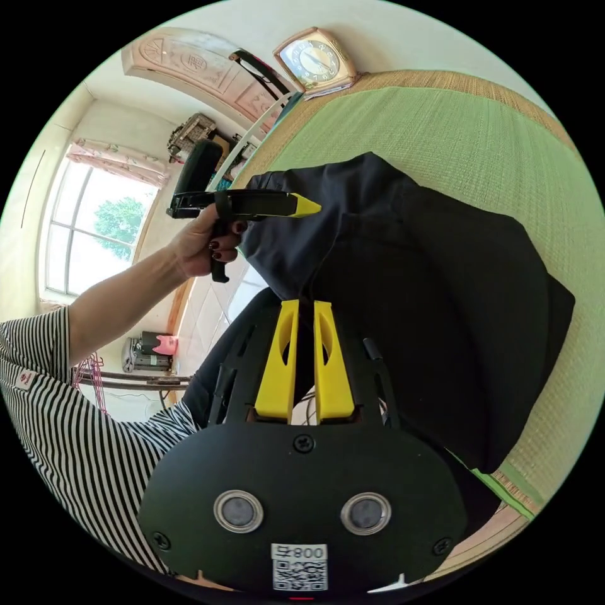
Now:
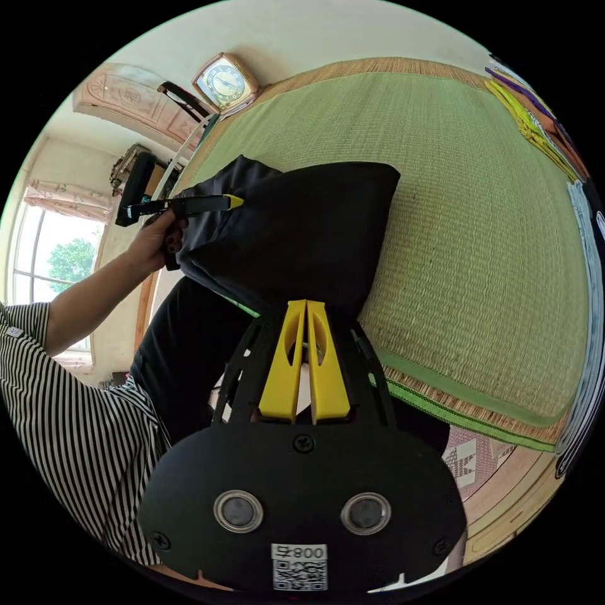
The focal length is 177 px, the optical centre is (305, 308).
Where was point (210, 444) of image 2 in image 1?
on the gripper
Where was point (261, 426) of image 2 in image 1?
on the gripper
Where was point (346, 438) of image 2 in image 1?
on the gripper
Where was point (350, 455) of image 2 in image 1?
on the gripper
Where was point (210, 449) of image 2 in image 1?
on the gripper
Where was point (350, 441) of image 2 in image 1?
on the gripper
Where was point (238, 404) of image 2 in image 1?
on the gripper
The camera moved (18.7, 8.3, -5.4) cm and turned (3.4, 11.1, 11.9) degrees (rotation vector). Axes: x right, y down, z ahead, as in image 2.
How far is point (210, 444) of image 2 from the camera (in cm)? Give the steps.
In image 1: it moves with the camera, so can't triangulate
Depth ≈ 4.1 cm
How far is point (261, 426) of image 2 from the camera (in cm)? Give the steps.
In image 1: it moves with the camera, so can't triangulate
Depth ≈ 4.8 cm
